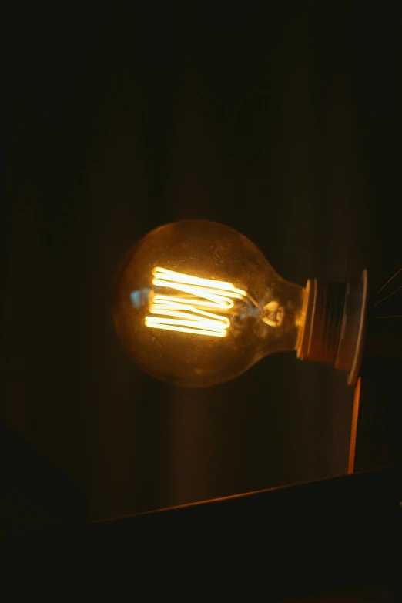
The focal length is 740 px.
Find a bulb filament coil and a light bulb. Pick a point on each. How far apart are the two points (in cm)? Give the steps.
Bulb filament coil: pixel (192, 303), depth: about 35.1 cm
Light bulb: pixel (214, 306), depth: about 35.2 cm
Difference in the image plane: about 1.1 cm
Depth difference = 35.2 - 35.1 = 0.1 cm
Distance = sqrt(difference in the image plane^2 + depth difference^2) = sqrt(1.1^2 + 0.1^2) = 1.1 cm
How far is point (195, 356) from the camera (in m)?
0.354
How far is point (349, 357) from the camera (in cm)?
33.4
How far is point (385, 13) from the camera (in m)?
0.460
